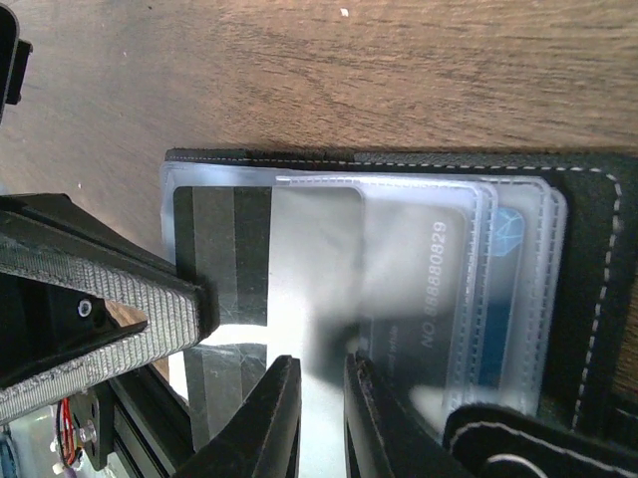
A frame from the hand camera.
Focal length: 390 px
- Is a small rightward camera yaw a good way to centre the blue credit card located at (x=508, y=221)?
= yes
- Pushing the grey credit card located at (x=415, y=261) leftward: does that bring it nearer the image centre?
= yes
